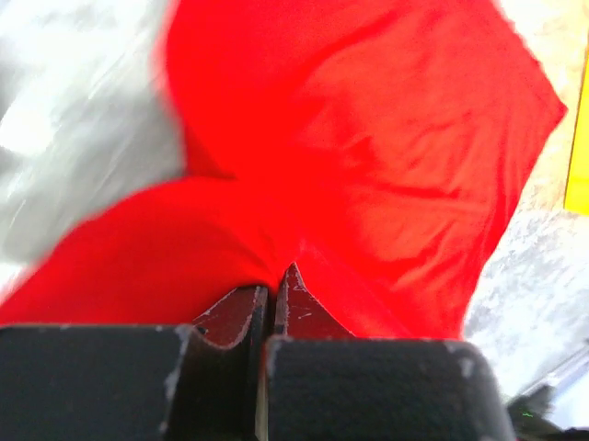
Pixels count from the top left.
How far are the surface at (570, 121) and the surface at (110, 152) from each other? About 59.5 cm.
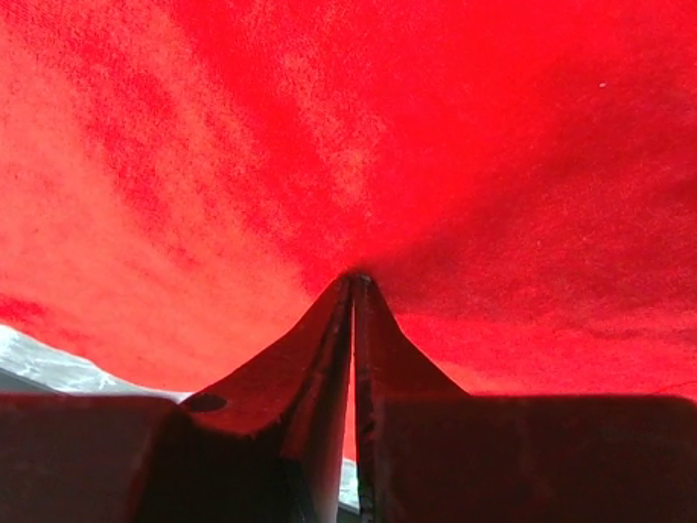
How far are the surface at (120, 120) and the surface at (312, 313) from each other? About 5.4 cm.
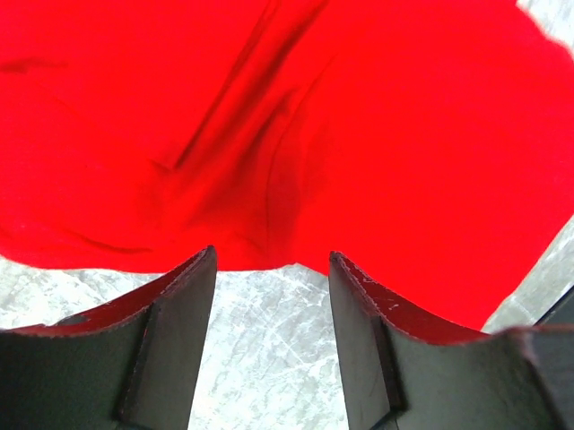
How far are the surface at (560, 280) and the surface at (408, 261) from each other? About 12.5 cm.
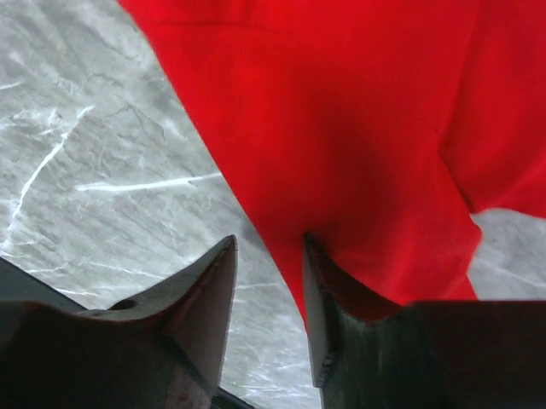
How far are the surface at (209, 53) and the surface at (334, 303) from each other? About 7.6 cm.
